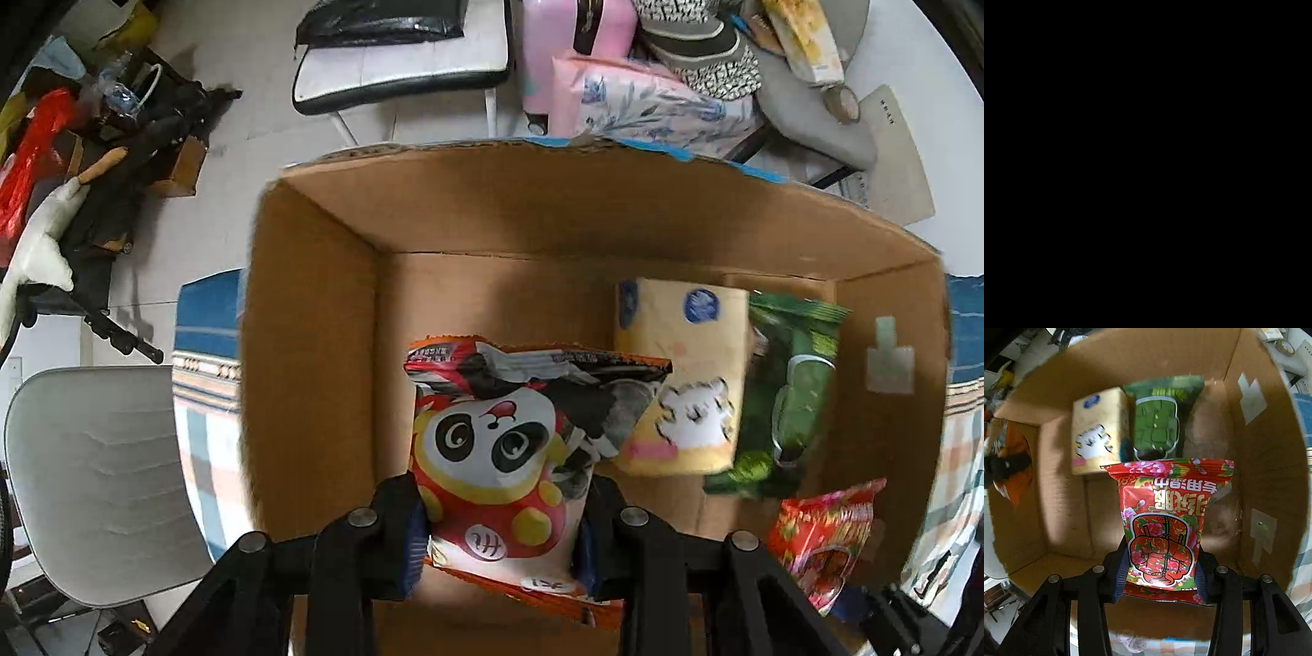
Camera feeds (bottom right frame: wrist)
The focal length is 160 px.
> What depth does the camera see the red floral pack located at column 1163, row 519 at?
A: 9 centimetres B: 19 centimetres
A
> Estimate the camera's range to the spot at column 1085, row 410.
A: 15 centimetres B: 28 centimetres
A
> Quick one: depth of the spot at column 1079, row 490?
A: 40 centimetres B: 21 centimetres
B
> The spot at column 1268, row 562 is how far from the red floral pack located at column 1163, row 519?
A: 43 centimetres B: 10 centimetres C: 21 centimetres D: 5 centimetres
B
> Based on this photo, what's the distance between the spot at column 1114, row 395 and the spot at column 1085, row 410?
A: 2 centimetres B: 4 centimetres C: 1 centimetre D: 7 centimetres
B
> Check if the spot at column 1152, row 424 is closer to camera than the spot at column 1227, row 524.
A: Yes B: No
A
